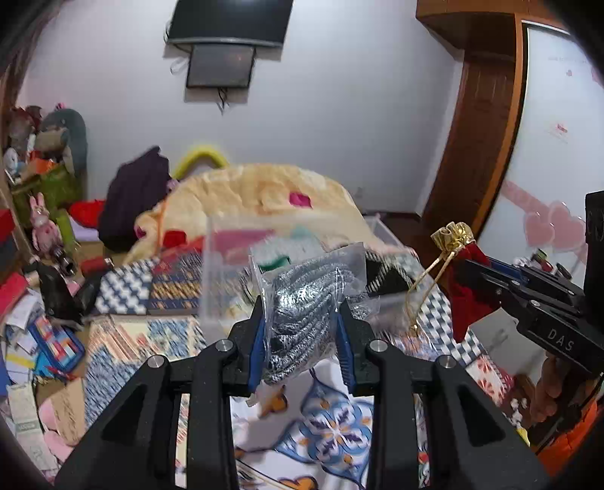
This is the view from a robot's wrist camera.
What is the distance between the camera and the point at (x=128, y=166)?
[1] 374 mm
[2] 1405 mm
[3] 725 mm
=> [3]
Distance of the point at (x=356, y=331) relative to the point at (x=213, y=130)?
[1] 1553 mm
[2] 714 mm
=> [1]
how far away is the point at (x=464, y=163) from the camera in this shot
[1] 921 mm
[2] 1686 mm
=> [2]
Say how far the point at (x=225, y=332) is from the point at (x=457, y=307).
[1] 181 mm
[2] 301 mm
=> [1]
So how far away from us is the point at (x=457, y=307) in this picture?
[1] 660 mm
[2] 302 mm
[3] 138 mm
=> [3]
